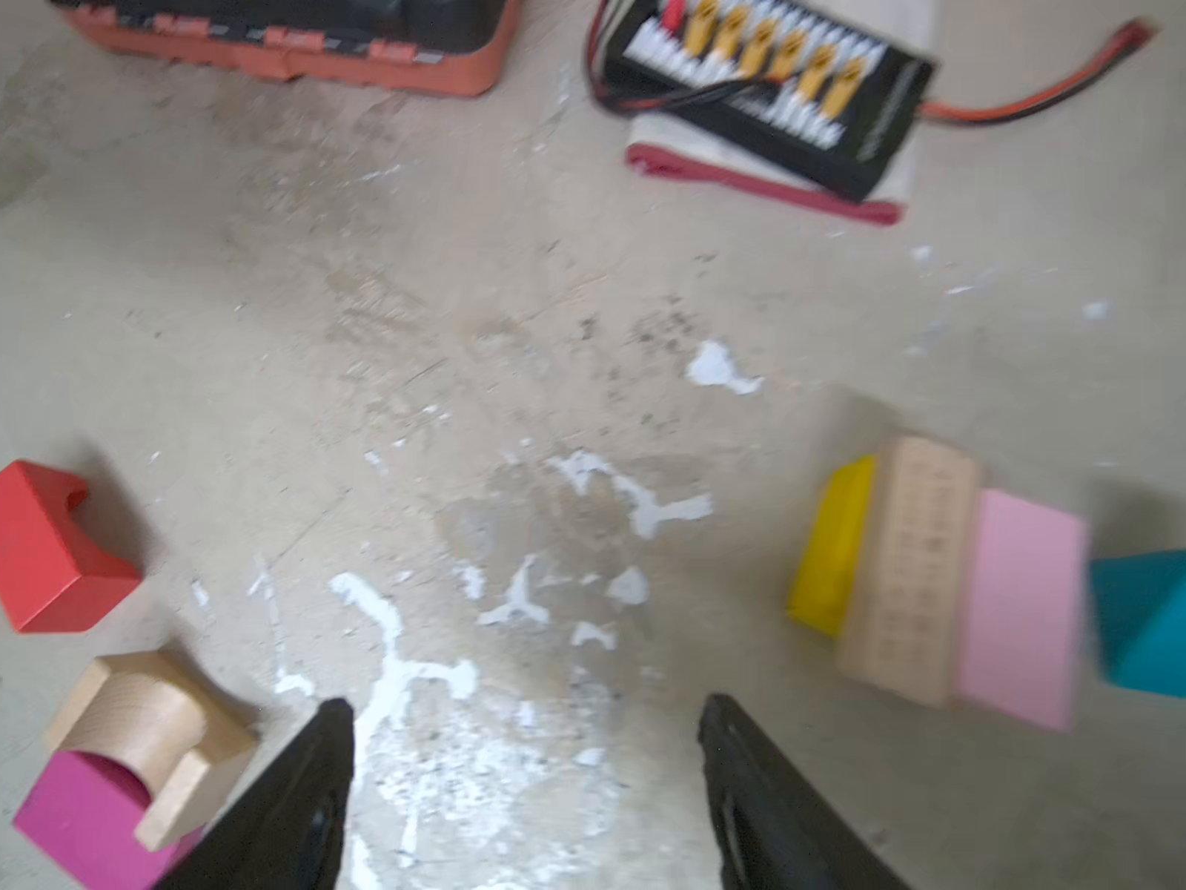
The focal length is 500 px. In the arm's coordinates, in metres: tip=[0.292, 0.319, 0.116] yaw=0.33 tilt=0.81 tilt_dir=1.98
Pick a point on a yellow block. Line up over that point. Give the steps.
Yellow block: pixel (832, 551)
Spot straight below the gripper: (541, 678)
Error right in the picture ≈ 0.104 m
Error up in the picture ≈ 0.041 m
Picture right, in the arm's axes = (cos(yaw), sin(yaw)) = (cos(0.33), sin(0.33)) = (0.946, 0.324)
Picture up, in the arm's axes = (-sin(yaw), cos(yaw)) = (-0.324, 0.946)
Move = error right × picture right + error up × picture up = 0.104 × (0.946, 0.324) + 0.041 × (-0.324, 0.946) = (0.085, 0.072) m
Target = tip + move = (0.292, 0.319) + (0.085, 0.072) = (0.377, 0.391) m
Length of the move = √(0.085² + 0.072²) = 0.111 m
Lined up to begin with (within 0.02 m)? 0.111 ≥ 0.02, so no
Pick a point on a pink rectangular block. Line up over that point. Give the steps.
Pink rectangular block: pixel (1030, 548)
Spot straight below the gripper: (541, 678)
Error right in the picture ≈ 0.151 m
Error up in the picture ≈ 0.038 m
Picture right, in the arm's axes = (cos(yaw), sin(yaw)) = (cos(0.33), sin(0.33)) = (0.946, 0.324)
Picture up, in the arm's axes = (-sin(yaw), cos(yaw)) = (-0.324, 0.946)
Move = error right × picture right + error up × picture up = 0.151 × (0.946, 0.324) + 0.038 × (-0.324, 0.946) = (0.131, 0.085) m
Target = tip + move = (0.292, 0.319) + (0.131, 0.085) = (0.423, 0.404) m
Length of the move = √(0.131² + 0.085²) = 0.156 m
Lined up to begin with (within 0.02 m)? 0.156 ≥ 0.02, so no
